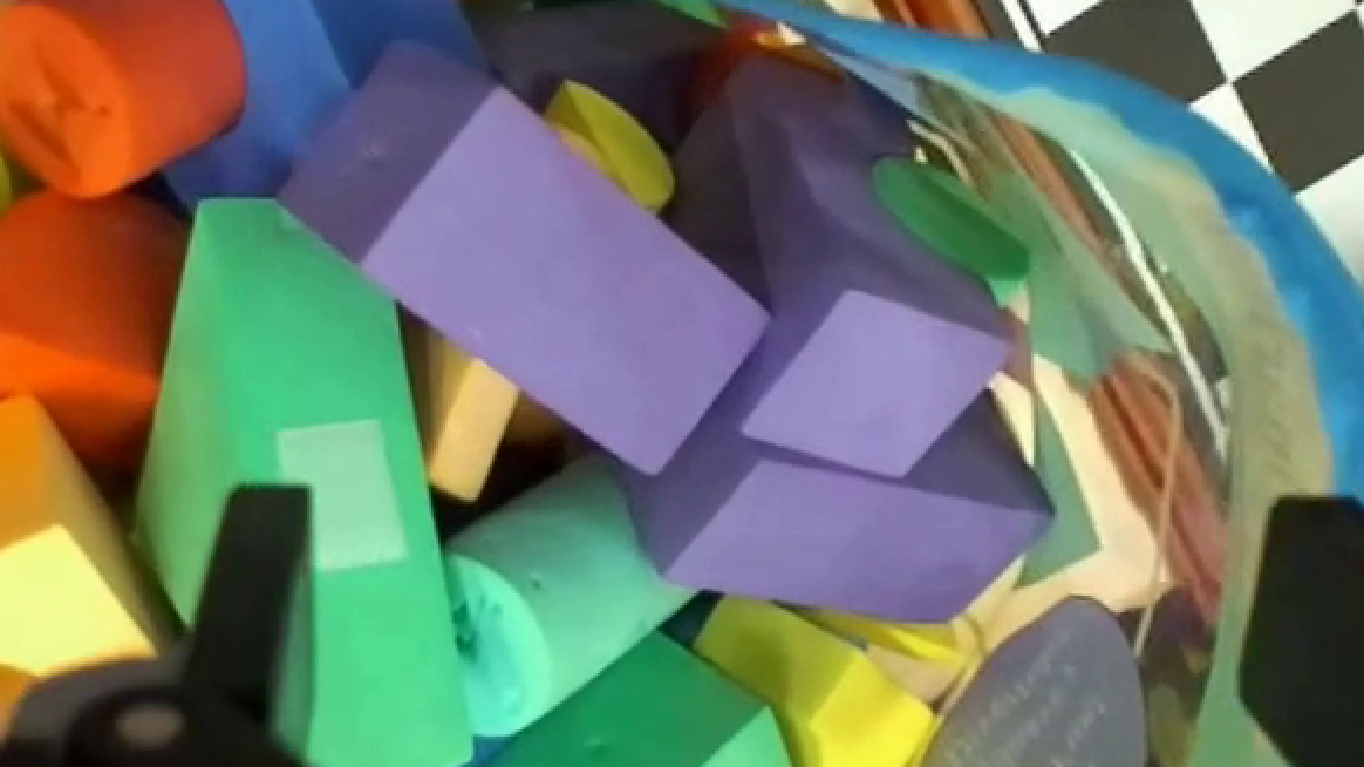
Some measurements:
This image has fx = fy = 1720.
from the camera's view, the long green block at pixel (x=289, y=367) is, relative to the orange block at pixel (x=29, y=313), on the right.
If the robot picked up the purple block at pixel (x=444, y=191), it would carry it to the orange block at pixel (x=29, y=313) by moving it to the left in the frame.
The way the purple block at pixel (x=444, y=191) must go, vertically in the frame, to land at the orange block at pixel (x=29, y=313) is down.
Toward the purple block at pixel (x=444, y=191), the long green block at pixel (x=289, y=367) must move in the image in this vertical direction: up.
